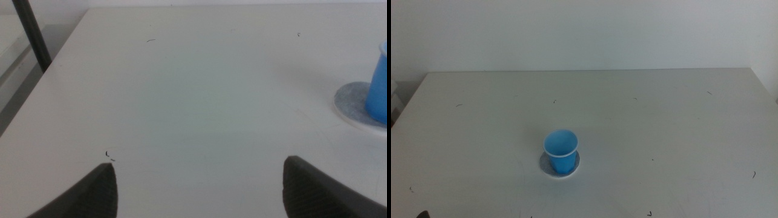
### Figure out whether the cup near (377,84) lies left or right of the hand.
Right

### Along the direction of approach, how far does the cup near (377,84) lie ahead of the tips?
17 cm

